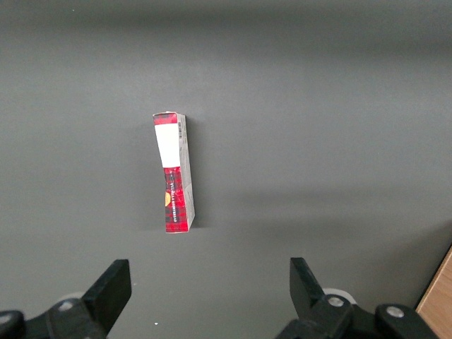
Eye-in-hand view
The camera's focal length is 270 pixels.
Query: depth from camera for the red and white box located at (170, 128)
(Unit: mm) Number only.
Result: 437
